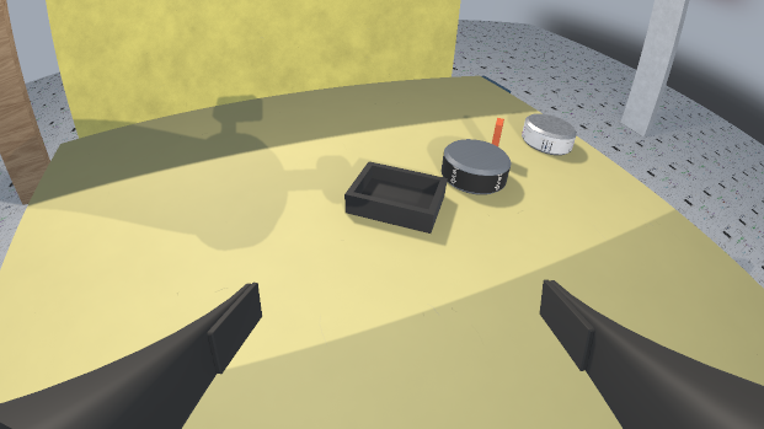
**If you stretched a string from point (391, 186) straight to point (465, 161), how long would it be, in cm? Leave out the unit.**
9.2

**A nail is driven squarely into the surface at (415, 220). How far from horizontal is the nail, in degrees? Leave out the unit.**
0

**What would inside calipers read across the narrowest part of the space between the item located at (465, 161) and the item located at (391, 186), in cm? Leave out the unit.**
1.9

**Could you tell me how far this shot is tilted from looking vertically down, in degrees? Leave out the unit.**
52

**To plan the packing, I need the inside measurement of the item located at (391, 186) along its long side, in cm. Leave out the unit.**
8.1

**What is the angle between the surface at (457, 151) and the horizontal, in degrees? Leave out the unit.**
1

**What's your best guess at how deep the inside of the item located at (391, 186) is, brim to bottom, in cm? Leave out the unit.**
1.8

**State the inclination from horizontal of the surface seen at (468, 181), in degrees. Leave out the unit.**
90

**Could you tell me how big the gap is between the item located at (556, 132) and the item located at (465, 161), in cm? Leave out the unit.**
10.2

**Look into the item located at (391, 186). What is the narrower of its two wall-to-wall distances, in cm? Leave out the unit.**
5.8

